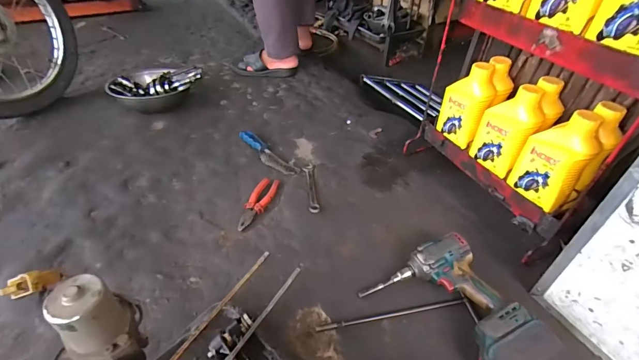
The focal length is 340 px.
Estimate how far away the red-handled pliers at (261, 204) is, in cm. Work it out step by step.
Edges: (275, 179), (240, 231)
Physical size across the view ≈ 15.5 cm
Size in the image = sqrt((275 - 240)^2 + (231 - 179)^2) = 63 px
Distance from the camera = focal length * physical size / size in the image = 340 * 15.5 / 63 = 83.7 cm
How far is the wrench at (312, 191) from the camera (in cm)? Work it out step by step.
Edges: (308, 165), (314, 213)
Physical size across the view ≈ 12.5 cm
Size in the image = sqrt((314 - 308)^2 + (213 - 165)^2) = 48 px
Distance from the camera = focal length * physical size / size in the image = 340 * 12.5 / 48 = 88.5 cm
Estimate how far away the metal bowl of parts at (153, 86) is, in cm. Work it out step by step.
Edges: (106, 83), (201, 78)
Physical size across the view ≈ 32.9 cm
Size in the image = sqrt((201 - 106)^2 + (83 - 78)^2) = 95 px
Distance from the camera = focal length * physical size / size in the image = 340 * 32.9 / 95 = 117.7 cm
